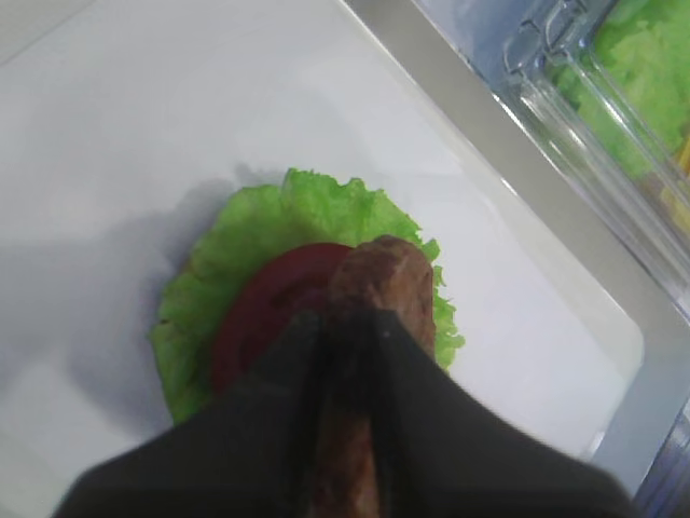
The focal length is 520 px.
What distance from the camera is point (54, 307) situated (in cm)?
17.5

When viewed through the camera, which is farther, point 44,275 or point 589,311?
point 589,311

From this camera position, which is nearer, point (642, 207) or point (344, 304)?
point (344, 304)

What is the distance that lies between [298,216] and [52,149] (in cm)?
8.4

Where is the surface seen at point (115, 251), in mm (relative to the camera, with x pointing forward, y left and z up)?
(184, 81, -3)

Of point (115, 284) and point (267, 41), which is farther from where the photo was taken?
point (267, 41)

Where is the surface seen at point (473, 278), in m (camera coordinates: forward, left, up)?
(0.248, -0.059, -0.017)

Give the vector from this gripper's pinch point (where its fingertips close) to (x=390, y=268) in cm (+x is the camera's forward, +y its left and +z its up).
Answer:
(0.7, -1.1, 1.9)

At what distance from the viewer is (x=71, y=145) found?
0.179 meters

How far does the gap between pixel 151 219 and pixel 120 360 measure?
50 millimetres

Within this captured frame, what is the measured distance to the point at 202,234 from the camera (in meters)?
0.195

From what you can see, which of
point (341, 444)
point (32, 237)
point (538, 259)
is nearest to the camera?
point (341, 444)

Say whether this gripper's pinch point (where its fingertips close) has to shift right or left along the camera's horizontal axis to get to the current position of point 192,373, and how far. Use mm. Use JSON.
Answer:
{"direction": "left", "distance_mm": 50}

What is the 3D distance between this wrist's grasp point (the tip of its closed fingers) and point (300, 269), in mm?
59

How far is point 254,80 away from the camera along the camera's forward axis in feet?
0.681

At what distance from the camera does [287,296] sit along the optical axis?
174 millimetres

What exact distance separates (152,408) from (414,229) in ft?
0.380

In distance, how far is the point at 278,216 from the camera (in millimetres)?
188

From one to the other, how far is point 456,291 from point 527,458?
18.6cm

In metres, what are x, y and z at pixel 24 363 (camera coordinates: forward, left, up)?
(0.171, 0.104, -0.039)

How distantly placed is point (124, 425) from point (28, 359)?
3.8 centimetres

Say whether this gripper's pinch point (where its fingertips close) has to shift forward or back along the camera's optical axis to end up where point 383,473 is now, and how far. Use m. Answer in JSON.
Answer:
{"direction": "back", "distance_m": 0.028}

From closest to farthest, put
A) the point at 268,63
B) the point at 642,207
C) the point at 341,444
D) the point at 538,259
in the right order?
the point at 341,444 → the point at 268,63 → the point at 642,207 → the point at 538,259

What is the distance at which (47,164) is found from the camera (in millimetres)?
176

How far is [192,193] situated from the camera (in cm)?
19.5

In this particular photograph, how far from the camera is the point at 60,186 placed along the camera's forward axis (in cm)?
17.7

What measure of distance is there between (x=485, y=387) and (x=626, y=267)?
3.75 inches
